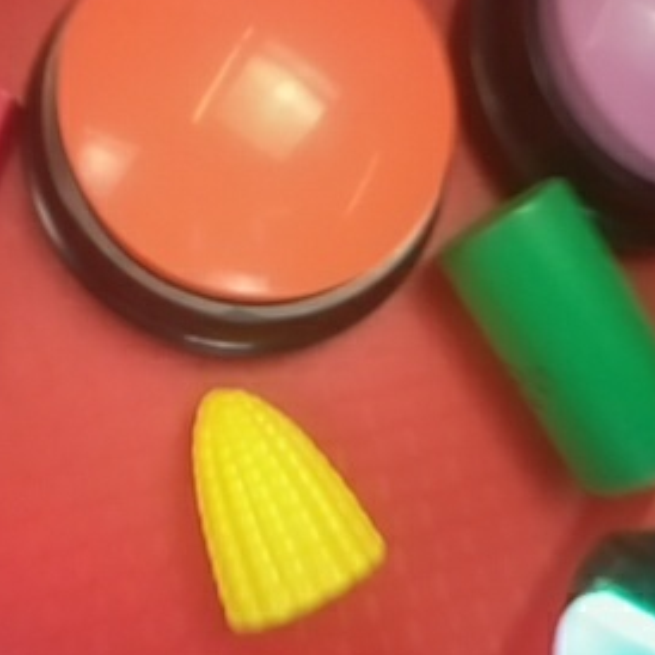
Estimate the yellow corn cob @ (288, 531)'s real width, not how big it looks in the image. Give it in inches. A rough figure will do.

1 inch

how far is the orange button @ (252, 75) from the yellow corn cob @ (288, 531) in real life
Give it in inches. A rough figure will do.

3 inches

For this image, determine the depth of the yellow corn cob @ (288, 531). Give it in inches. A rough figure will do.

6 inches

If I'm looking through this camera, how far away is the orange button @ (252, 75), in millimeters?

137 millimeters

